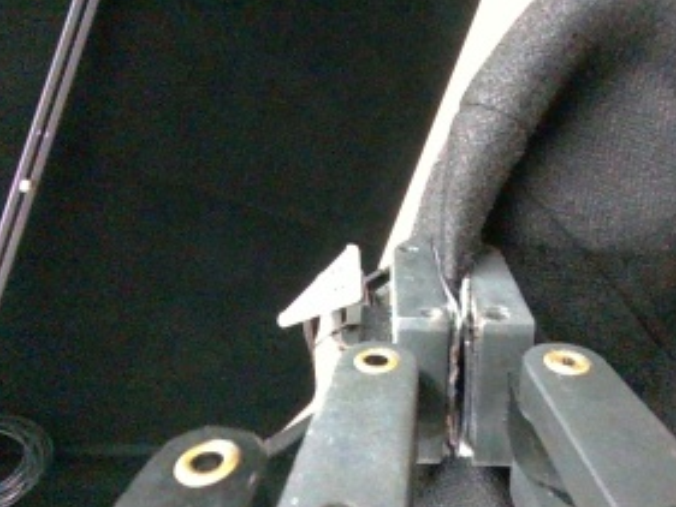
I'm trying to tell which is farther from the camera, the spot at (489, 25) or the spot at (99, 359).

The spot at (99, 359)

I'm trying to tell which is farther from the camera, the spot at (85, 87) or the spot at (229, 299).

The spot at (229, 299)

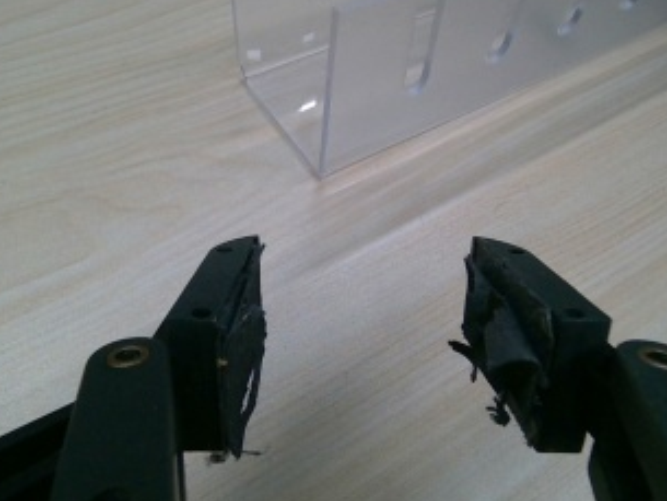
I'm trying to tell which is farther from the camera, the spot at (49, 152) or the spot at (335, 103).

The spot at (49, 152)

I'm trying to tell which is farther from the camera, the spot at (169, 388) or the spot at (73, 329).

The spot at (73, 329)

